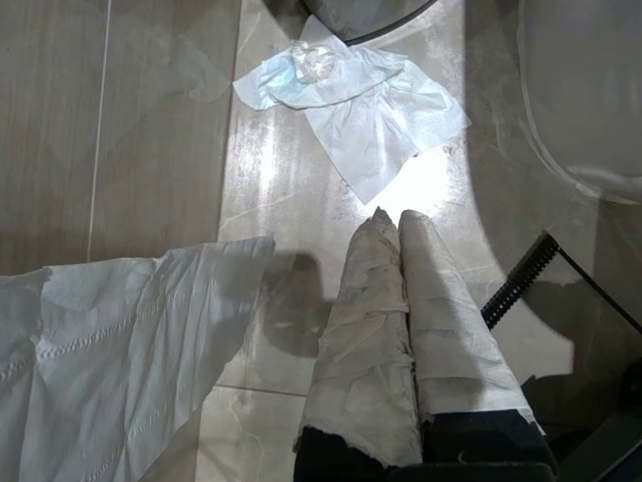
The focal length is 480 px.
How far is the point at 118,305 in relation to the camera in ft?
0.568

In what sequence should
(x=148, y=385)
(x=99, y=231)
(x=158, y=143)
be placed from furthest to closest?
1. (x=158, y=143)
2. (x=99, y=231)
3. (x=148, y=385)

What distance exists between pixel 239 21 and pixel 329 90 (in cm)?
14.2

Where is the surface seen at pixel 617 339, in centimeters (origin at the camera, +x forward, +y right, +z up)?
(58.4, 37.9, -12.6)

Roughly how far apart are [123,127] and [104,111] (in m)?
0.028

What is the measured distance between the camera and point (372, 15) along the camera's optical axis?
0.538 meters

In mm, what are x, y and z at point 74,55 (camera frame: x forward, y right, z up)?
(305, -152, 114)

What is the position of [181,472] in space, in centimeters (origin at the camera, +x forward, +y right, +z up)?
(57.9, -17.0, -28.1)

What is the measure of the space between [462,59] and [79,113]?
455mm

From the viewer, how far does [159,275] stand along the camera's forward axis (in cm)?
20.2

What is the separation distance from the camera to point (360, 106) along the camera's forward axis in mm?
589

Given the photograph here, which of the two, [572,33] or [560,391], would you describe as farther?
[560,391]

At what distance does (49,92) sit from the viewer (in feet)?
0.949

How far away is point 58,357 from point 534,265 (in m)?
0.566

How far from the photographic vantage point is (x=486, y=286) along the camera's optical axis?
59.4cm

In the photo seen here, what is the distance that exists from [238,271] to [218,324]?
0.134 ft

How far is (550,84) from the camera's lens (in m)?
0.519

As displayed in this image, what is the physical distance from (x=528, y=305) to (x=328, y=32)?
0.416 metres

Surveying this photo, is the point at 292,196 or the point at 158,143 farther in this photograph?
the point at 292,196

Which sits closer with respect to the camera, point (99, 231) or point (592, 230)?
point (99, 231)

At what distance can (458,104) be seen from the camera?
1.944ft

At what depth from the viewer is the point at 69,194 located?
320mm

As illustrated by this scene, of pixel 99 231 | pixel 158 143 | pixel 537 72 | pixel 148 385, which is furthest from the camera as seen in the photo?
pixel 537 72
